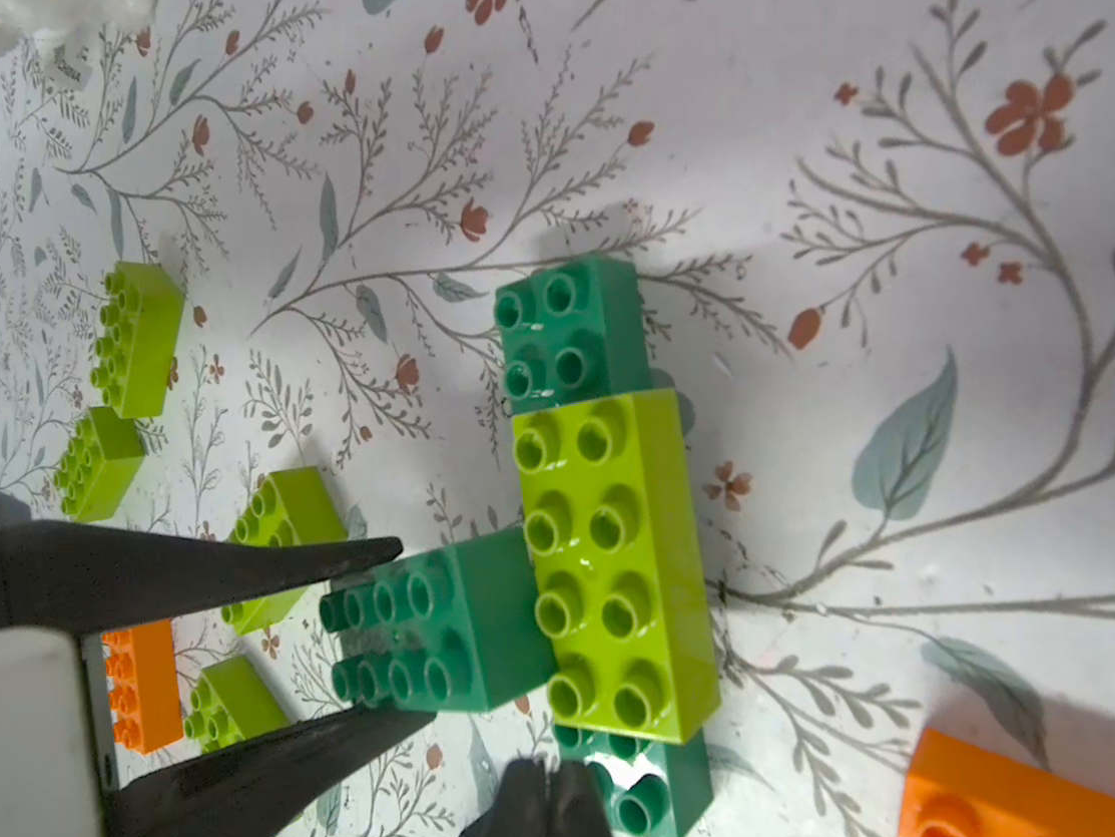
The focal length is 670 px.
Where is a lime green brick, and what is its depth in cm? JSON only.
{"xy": [598, 454], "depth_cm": 14.2}
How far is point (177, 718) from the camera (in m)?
0.35
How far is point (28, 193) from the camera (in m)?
0.44
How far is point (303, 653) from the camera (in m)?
0.28
